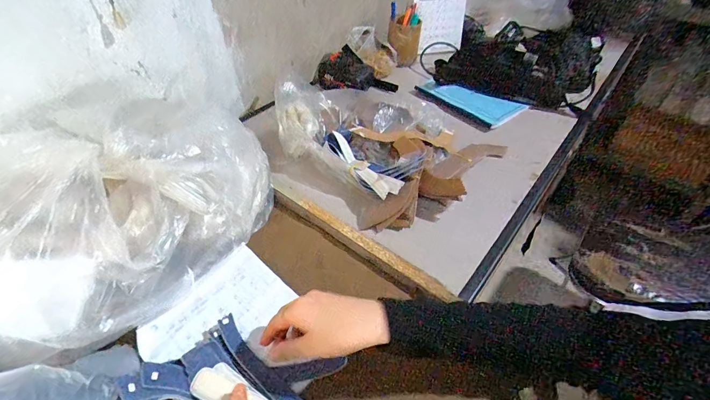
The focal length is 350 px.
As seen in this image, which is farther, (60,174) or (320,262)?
(320,262)

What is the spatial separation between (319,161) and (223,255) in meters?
0.20

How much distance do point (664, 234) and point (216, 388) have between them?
1.13m

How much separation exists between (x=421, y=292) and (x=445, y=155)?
10.90 inches

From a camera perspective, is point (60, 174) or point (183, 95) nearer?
point (60, 174)

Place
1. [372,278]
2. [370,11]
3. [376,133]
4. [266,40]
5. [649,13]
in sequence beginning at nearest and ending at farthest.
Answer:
[372,278] → [376,133] → [266,40] → [370,11] → [649,13]

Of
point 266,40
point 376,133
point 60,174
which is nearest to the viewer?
point 60,174

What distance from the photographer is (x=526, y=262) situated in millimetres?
1321

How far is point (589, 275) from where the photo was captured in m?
0.87

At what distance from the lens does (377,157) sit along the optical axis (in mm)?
587

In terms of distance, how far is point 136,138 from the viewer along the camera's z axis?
385mm

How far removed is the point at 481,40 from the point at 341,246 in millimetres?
769

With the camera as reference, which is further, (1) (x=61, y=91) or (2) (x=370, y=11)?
(2) (x=370, y=11)

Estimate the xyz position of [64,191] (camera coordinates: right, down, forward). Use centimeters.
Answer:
(-27.2, -0.8, 32.9)

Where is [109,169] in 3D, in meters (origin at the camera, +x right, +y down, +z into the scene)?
(-0.261, -0.032, 0.373)

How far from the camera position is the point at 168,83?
1.942ft

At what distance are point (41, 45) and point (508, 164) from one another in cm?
71.7

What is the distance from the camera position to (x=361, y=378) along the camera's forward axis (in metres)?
0.38

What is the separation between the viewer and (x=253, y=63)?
727 mm

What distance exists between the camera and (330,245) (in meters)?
0.51

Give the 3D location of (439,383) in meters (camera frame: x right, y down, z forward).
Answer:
(0.090, 0.195, 0.375)

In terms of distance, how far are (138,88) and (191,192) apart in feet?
0.89

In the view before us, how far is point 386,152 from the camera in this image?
22.66 inches
